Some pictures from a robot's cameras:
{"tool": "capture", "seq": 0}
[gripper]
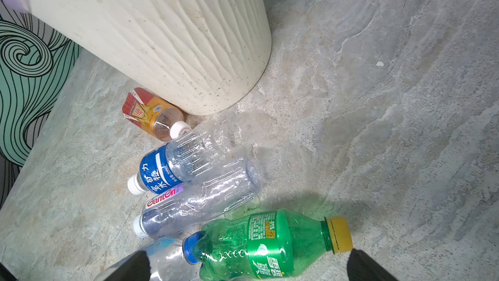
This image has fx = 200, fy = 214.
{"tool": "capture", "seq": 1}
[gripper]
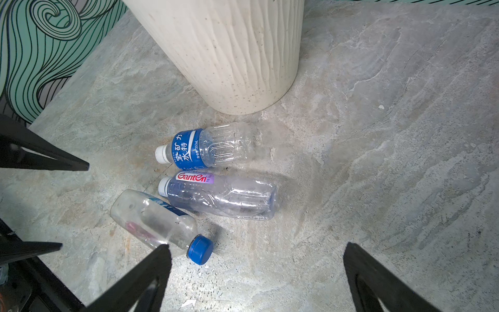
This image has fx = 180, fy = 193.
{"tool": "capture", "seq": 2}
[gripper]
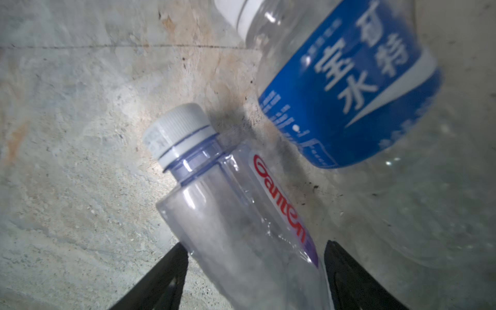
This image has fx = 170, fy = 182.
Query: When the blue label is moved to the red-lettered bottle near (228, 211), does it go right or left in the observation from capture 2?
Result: Left.
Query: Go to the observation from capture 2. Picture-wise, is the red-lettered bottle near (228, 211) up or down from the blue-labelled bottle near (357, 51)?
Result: Down.
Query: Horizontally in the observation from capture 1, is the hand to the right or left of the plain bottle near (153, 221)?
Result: Right.
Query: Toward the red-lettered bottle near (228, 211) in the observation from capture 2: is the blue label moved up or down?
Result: Down.
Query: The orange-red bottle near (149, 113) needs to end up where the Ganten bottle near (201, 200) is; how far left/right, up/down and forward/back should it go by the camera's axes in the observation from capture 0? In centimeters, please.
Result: Right 9.8 cm, down 10.9 cm, back 7.1 cm.
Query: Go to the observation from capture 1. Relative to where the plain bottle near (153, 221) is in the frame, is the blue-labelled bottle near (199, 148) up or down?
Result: Up.
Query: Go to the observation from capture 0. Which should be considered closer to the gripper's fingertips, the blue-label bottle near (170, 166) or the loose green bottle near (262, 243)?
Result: The loose green bottle.
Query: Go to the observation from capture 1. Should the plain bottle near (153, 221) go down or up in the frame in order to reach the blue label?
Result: Up.
